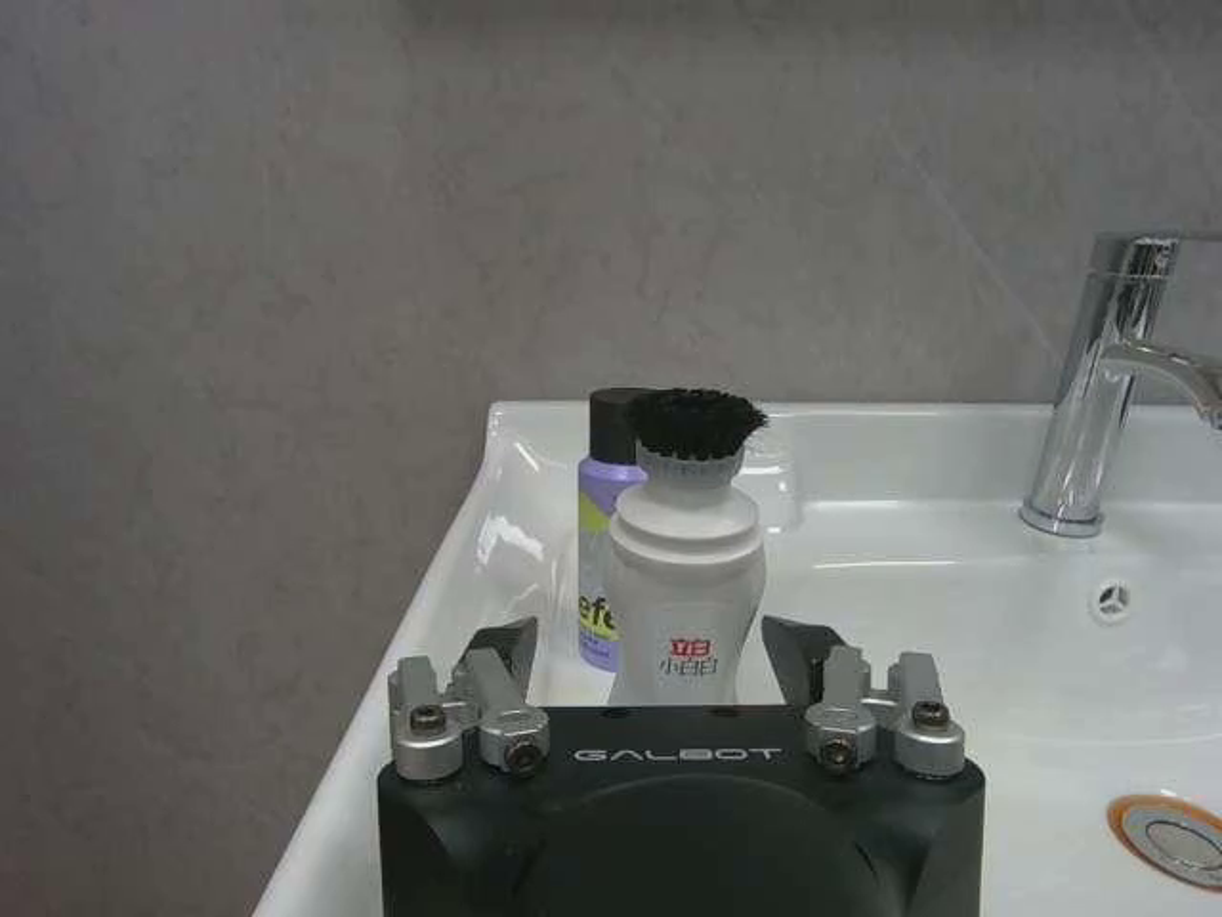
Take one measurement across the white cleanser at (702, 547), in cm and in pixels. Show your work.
True size ≈ 3.8 cm
Opposite edges: (608, 547), (764, 547)
Apparent size = 764 - 608 = 156 px
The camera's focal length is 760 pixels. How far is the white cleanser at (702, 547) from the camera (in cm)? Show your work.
Depth = focal length * true size / apparent size = 760 * 3.8 / 156 = 18.5 cm
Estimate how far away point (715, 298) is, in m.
0.526
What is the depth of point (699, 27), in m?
0.473
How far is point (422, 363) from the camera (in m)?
0.534
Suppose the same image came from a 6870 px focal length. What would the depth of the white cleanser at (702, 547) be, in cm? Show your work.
Depth = focal length * true size / apparent size = 6870 * 3.8 / 156 = 167.3 cm
